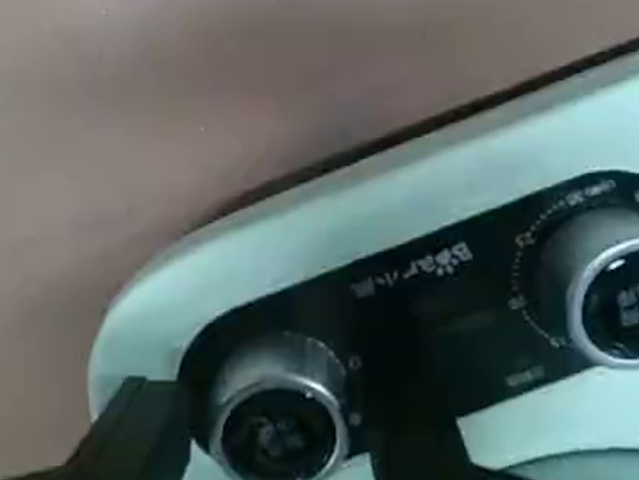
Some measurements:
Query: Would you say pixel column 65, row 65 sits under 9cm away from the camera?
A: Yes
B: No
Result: B
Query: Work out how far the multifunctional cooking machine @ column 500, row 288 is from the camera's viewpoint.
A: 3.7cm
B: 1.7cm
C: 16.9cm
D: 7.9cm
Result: C
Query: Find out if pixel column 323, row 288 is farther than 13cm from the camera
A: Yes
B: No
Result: A
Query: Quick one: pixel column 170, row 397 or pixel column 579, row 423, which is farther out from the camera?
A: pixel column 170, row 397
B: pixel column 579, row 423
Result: B
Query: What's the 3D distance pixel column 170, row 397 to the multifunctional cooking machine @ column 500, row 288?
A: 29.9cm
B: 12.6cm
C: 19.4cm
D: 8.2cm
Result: D
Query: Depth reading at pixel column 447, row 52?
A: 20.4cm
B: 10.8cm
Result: A
